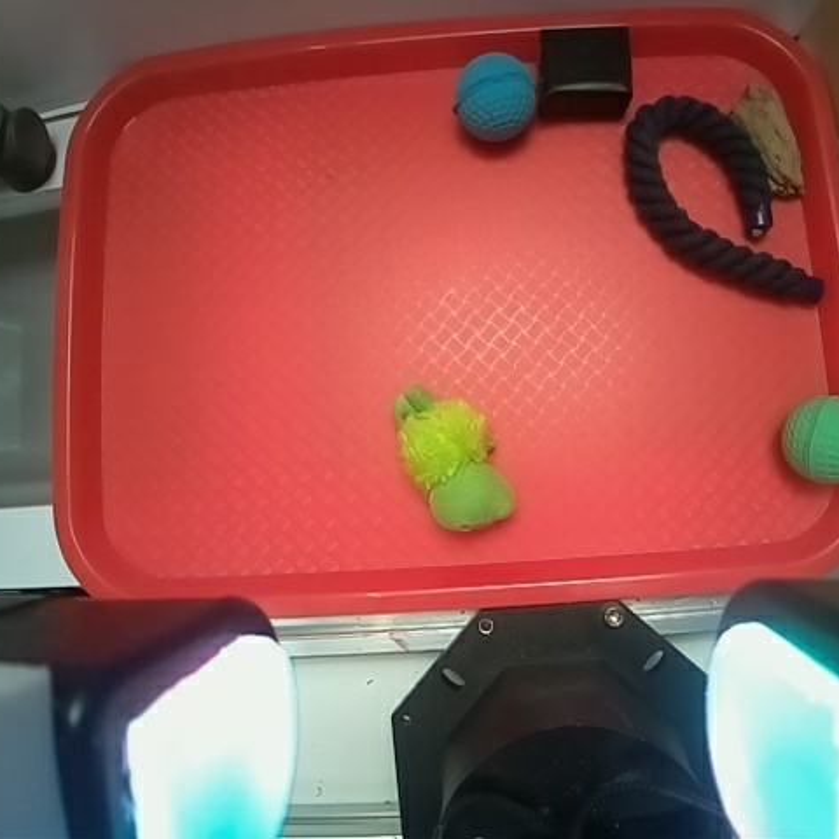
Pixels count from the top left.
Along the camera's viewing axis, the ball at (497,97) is 29 cm out.
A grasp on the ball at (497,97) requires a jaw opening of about 4 cm.
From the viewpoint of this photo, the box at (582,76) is 29 cm away.
